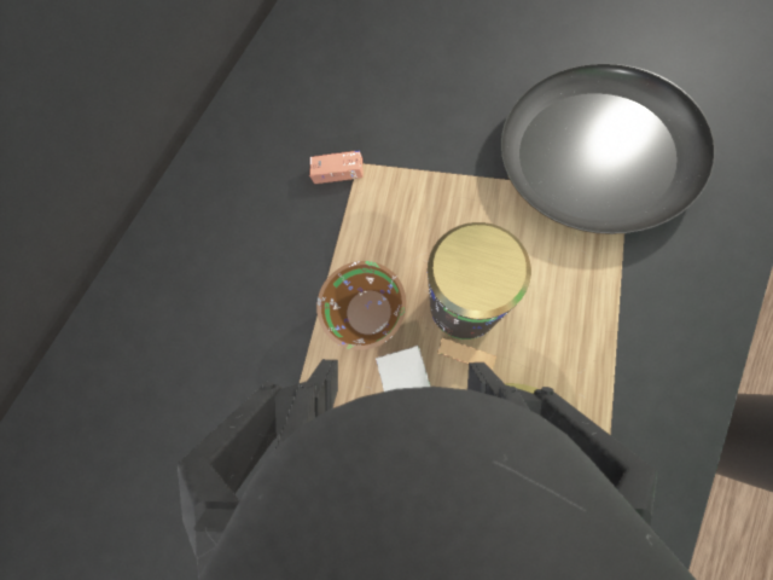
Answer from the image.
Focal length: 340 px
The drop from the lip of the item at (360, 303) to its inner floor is 38 mm.
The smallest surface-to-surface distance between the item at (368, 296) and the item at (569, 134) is 147 mm.
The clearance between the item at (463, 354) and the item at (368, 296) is 42 mm.
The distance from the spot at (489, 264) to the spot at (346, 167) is 225 mm.
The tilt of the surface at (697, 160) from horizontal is 36°.
